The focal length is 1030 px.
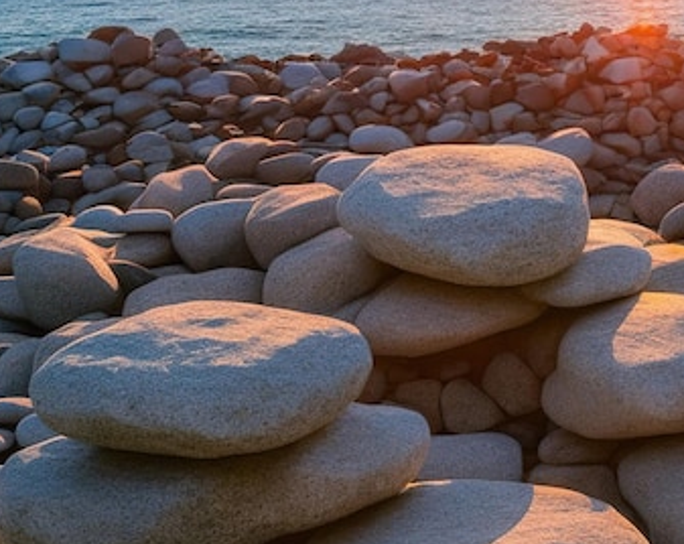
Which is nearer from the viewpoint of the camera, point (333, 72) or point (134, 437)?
point (134, 437)

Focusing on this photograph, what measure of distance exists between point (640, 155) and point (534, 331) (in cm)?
481

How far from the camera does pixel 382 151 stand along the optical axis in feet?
27.3

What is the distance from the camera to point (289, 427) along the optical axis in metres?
2.54

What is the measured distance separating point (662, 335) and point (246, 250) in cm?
238

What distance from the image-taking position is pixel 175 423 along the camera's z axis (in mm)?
2404

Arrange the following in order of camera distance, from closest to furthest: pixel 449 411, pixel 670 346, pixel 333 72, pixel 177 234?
pixel 670 346
pixel 449 411
pixel 177 234
pixel 333 72

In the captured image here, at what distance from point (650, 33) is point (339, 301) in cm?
785

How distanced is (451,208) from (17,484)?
5.81 ft

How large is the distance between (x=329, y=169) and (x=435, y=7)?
28.3m

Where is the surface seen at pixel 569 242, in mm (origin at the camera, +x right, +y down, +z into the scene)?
(789, -102, 3644)

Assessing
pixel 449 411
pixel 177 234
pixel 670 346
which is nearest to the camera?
pixel 670 346

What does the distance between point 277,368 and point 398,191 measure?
1463mm

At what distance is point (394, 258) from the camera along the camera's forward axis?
3.81m

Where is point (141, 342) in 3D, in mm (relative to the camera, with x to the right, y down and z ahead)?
(-527, 184, 2670)

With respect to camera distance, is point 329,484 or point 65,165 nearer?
point 329,484

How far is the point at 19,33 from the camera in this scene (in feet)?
87.7

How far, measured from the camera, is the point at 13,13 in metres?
33.2

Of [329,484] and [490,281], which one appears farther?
[490,281]

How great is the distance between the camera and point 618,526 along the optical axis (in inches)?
102

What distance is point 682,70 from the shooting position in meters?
9.69

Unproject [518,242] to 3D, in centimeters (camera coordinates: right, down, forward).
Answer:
(60, -10, 354)

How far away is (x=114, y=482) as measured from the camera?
8.53 feet
